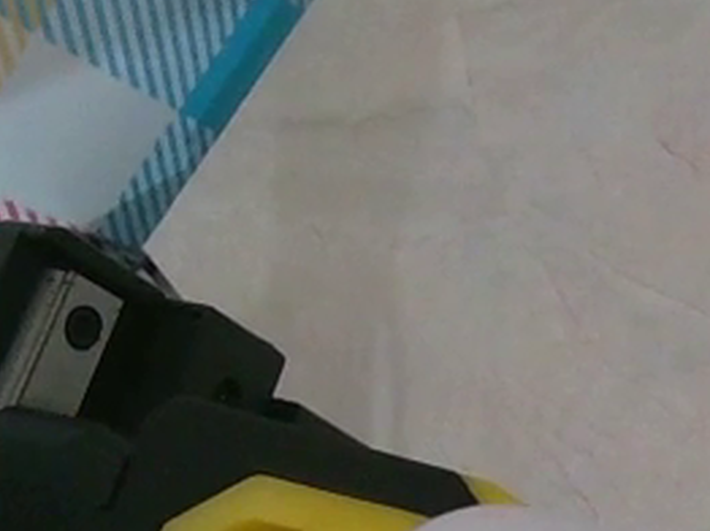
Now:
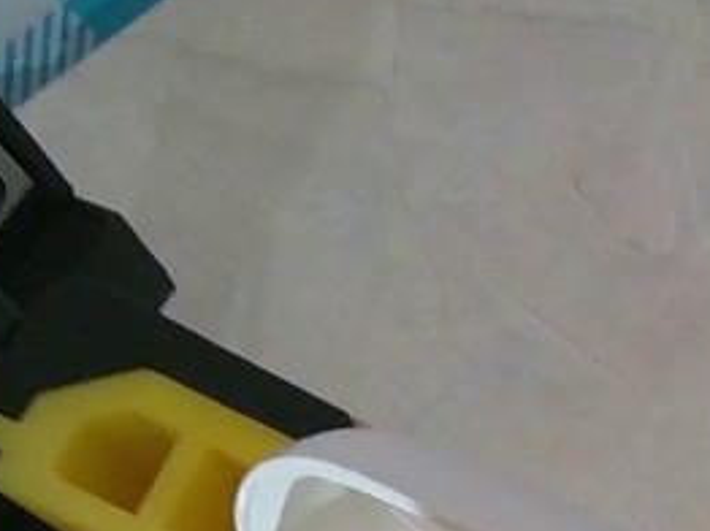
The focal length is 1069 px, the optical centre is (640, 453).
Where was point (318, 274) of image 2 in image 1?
[443, 303]
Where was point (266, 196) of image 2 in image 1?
[382, 240]
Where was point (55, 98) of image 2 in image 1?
[187, 203]
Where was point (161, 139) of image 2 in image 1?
[281, 213]
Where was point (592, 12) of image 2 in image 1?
out of view
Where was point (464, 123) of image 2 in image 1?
[545, 115]
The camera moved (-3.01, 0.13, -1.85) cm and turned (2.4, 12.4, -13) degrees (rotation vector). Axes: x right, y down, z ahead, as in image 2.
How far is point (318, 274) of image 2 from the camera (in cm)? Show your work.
Match in image 1: (443, 303)
Lens distortion: small
Without the rotation = (443, 303) rotated by (-2.4, -12.4, 13) degrees = (231, 270)
Disparity in x = 231 - 318 = -87 px
Pixels from centre = 231 - 640 = -409 px
Depth = (focal length * move right - pixels from centre * move ahead) / disparity = (1069 * (-3.01) - (-409) * (-1.85)) / (-87) = (-3217.69 - 756.65) / (-87) = -3974.34 / (-87) = 45.7 cm
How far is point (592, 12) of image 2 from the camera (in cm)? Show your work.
Match in image 1: out of view, so can't triangulate
Estimated depth ≈ 47.7 cm
